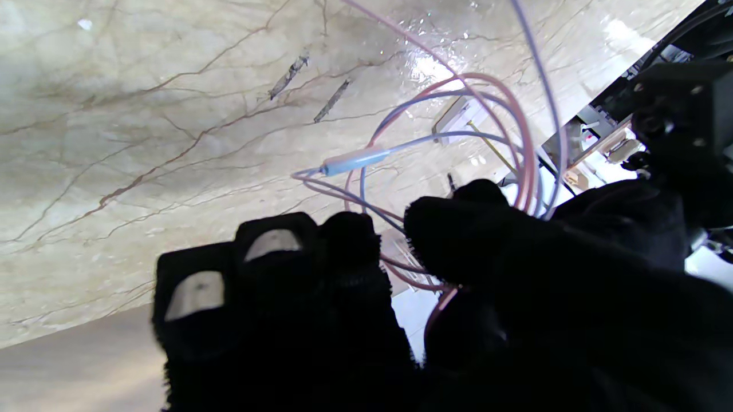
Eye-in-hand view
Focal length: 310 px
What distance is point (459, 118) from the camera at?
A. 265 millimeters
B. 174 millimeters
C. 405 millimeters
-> C. 405 millimeters
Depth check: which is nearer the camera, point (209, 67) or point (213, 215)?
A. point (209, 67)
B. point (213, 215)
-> A. point (209, 67)
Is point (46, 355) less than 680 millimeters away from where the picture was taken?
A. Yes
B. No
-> A. Yes
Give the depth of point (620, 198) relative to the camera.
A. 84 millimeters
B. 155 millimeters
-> B. 155 millimeters
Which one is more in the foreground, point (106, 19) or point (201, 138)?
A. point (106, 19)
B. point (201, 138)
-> A. point (106, 19)
